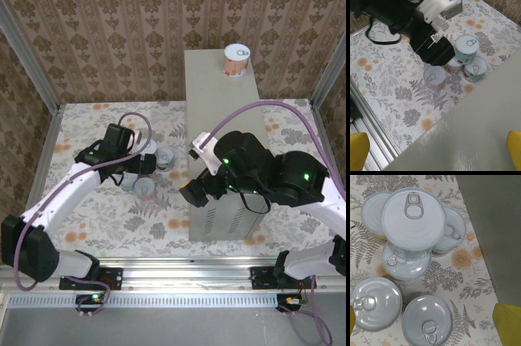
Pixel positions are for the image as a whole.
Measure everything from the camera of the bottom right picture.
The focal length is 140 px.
The off-center distance of the stacked top tin at (413, 218) from the gripper centerline is 1.0 centimeters to the left.
Counting only the direction the gripper points, the stacked top tin at (413, 218) is ahead of the jaw tips by 9.0 centimeters.
